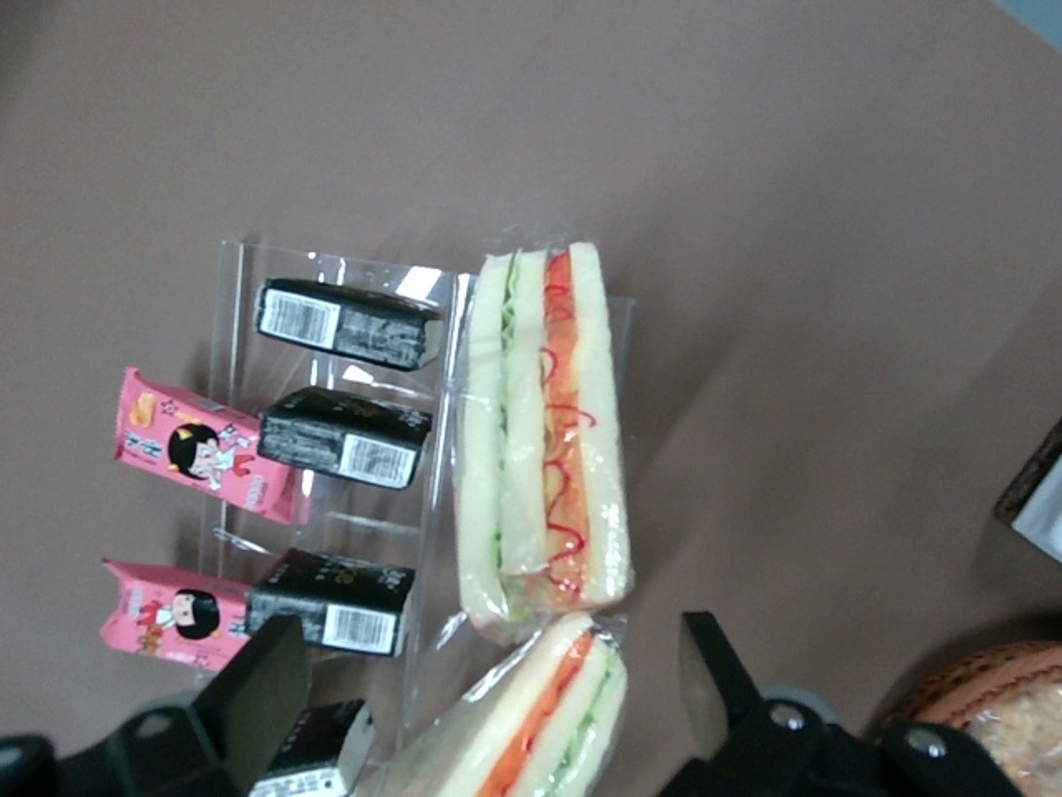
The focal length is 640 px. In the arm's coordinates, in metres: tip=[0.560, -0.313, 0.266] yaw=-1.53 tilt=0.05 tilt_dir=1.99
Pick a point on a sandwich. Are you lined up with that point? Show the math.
Sandwich: pixel (543, 548)
Going straight down, the gripper lands at: (509, 573)
Error right in the image: about 0.010 m
Error up in the image: about 0.005 m
Image right, in the arm's axes = (cos(yaw), sin(yaw)) = (cos(-1.53), sin(-1.53)) = (0.041, -0.999)
Image up, in the arm's axes = (-sin(yaw), cos(yaw)) = (0.999, 0.041)
Move = error right * image right + error up * image up = 0.010 * (0.041, -0.999) + 0.005 * (0.999, 0.041) = (0.005, -0.010) m
New position = tip + move = (0.560, -0.313) + (0.005, -0.010) = (0.565, -0.323) m
Distance to move = sqrt(0.005^2 + (-0.010)^2) = 0.011 m
Lined up (within 0.02 m)? 0.011 < 0.02, so yes
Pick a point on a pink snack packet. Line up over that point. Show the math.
Pink snack packet: pixel (178, 435)
Going straight down, the gripper lands at: (509, 573)
Error right in the image: about -0.210 m
Error up in the image: about 0.004 m
Image right, in the arm's axes = (cos(yaw), sin(yaw)) = (cos(-1.53), sin(-1.53)) = (0.041, -0.999)
Image up, in the arm's axes = (-sin(yaw), cos(yaw)) = (0.999, 0.041)
Move = error right * image right + error up * image up = -0.210 * (0.041, -0.999) + 0.004 * (0.999, 0.041) = (-0.005, 0.210) m
New position = tip + move = (0.560, -0.313) + (-0.005, 0.210) = (0.555, -0.103) m
Distance to move = sqrt((-0.005)^2 + 0.210^2) = 0.210 m
Already lined up (within 0.02 m)? 0.210 >= 0.02, so no
